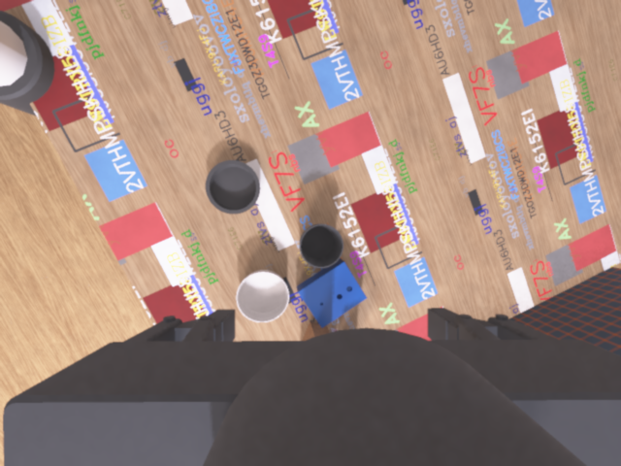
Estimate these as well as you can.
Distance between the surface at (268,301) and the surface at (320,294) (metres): 0.071 meters
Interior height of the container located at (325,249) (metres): 0.036 meters
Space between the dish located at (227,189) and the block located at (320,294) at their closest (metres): 0.118 meters
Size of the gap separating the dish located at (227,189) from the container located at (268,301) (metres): 0.074 meters
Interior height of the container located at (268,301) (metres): 0.023 meters
